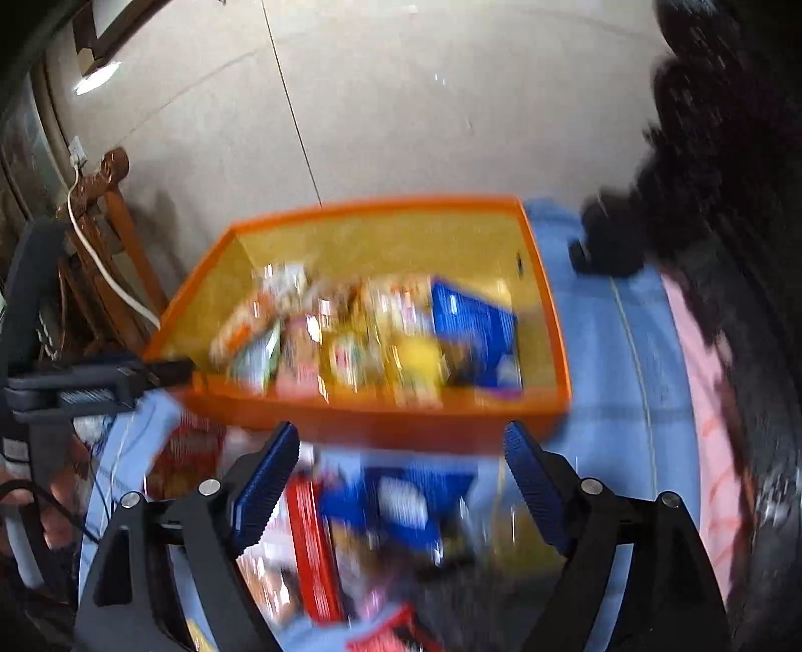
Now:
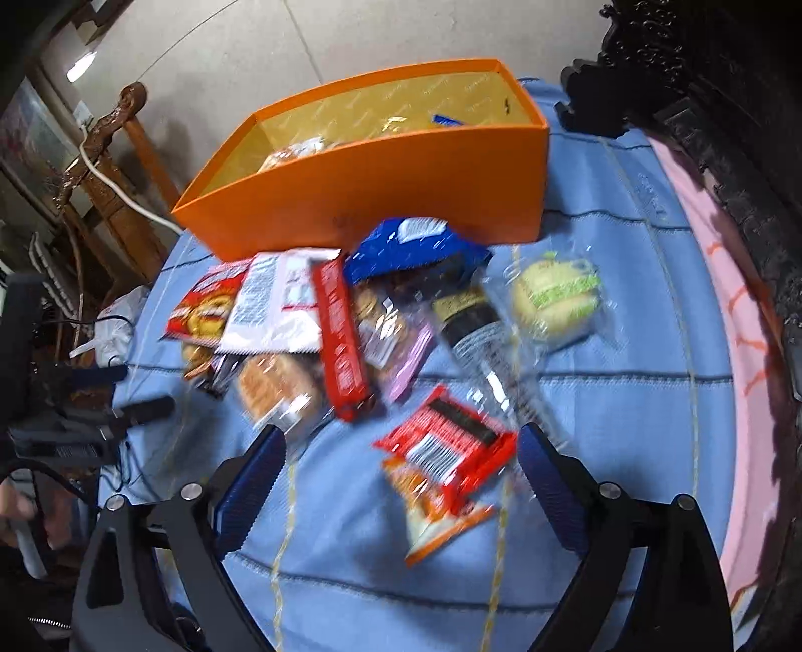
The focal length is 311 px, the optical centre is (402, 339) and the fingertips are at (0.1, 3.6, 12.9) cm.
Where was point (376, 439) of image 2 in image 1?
[349, 639]
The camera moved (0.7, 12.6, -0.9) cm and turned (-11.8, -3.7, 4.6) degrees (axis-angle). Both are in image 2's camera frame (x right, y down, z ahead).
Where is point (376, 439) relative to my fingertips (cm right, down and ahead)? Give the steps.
Match in image 1: (349, 639)
Lens distortion: too large to triangulate
Depth ≈ 21.3 cm
Right of the camera ≈ -1.8 cm
Down from the camera ≈ 7.1 cm
Offset = (right, down, depth) − fingertips = (-1.8, 7.1, 21.3) − (0.1, 3.6, 12.9) = (-1.9, 3.5, 8.4) cm
Would closing now pinch that exact spot? no
